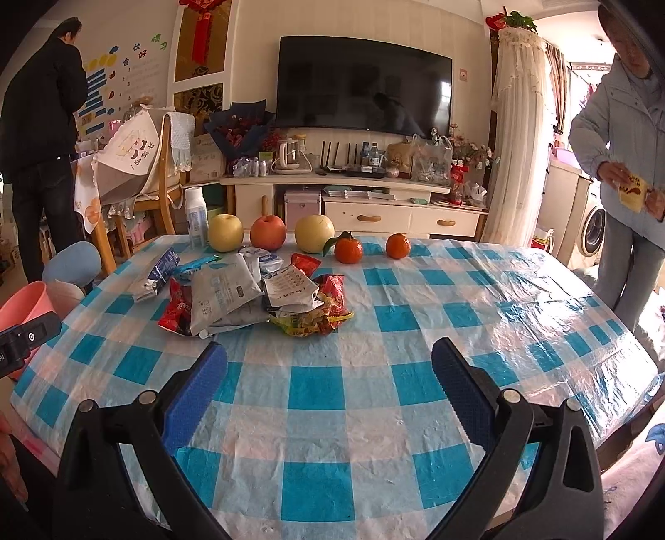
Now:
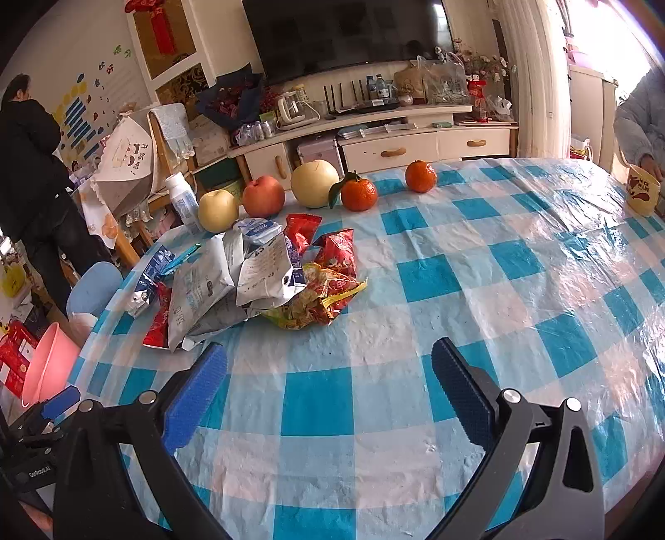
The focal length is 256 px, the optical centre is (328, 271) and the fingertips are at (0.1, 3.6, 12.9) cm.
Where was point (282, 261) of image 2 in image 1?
[305, 284]
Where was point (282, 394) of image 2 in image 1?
[289, 380]
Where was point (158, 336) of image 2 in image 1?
[171, 321]
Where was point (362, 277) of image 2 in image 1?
[348, 310]
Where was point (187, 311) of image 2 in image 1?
[214, 305]
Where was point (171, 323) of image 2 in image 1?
[197, 312]
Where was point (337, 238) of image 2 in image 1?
[334, 279]
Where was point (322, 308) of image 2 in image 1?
[327, 322]
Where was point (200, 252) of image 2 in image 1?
[224, 262]
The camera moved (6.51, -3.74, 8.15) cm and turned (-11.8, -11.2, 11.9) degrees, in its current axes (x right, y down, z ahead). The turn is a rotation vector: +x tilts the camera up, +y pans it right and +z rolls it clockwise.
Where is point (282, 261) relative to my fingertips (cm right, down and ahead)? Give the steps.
Match in image 1: (305, 284)
Lens distortion: small
With the camera's turn undone = (305, 284) rotated by (11.8, 11.2, -11.9) degrees = (353, 230)
Shift in x = 353 - 282 = 71 px
Pixels from centre = 353 - 328 = 25 px
Depth = (focal length · move right - pixels from centre · move ahead) / shift = (256 · 6.51 - 25 · 8.15) / 71 = (1666.56 - 203.75) / 71 = 1462.81 / 71 = 20.6 cm
Right of the camera = (x - centre x) · depth / focal length = (282 - 328) · 20.6 / 256 = -3.7 cm
Down from the camera = (y - centre y) · depth / focal length = (261 - 271) · 20.6 / 256 = -0.8 cm
From the fingertips = (right, down, depth) - fingertips = (-3.7, -0.8, 20.6) - (0.1, 3.6, 12.9) = (-3.8, -4.4, 7.7) cm
Would closing now pinch that exact spot? no
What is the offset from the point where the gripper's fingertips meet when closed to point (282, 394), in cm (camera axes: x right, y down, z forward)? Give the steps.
Match in image 1: (289, 380)
Lens distortion: small
With the camera's turn undone = (289, 380) rotated by (11.8, 11.2, -11.9) degrees = (357, 322)
Shift in x = 357 - 282 = 75 px
Pixels from centre = 357 - 328 = 29 px
Depth = (focal length · move right - pixels from centre · move ahead) / shift = (256 · 6.51 - 29 · 8.15) / 75 = (1666.56 - 236.35) / 75 = 1430.21 / 75 = 19.1 cm
Right of the camera ≈ -3.8 cm
Down from the camera ≈ 10.2 cm
From the fingertips = (right, down, depth) - fingertips = (-3.8, 10.2, 19.1) - (0.1, 3.6, 12.9) = (-3.9, 6.6, 6.2) cm
Would closing now pinch that exact spot? no
